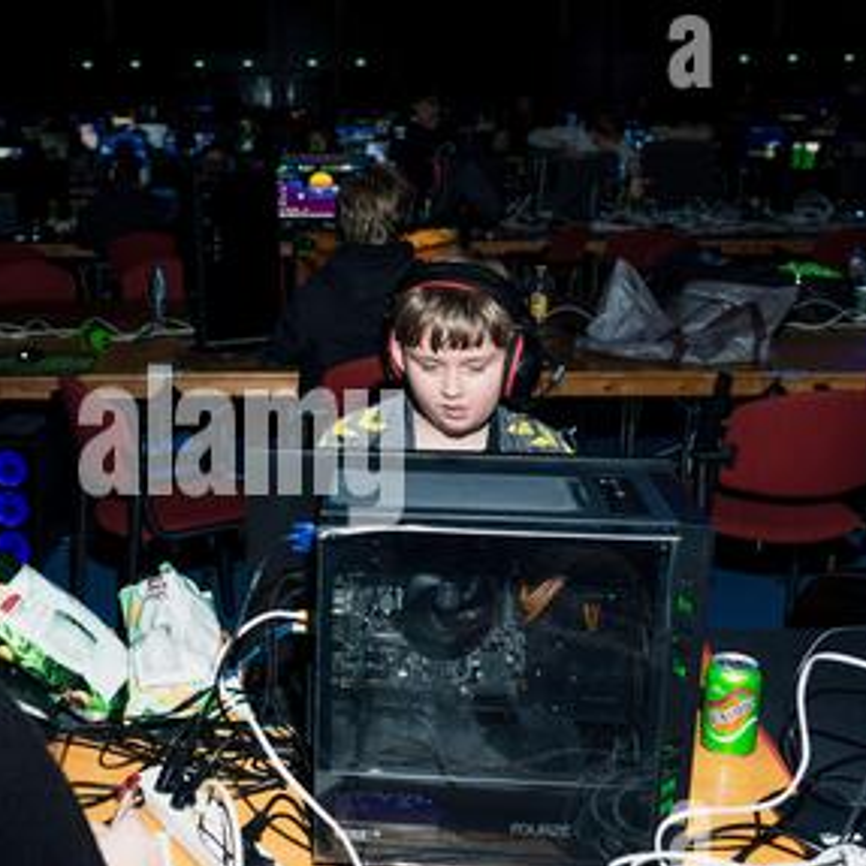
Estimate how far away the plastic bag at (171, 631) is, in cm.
189.4
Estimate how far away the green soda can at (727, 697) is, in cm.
170.0
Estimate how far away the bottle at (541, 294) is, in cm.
495.7
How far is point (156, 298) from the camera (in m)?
4.992
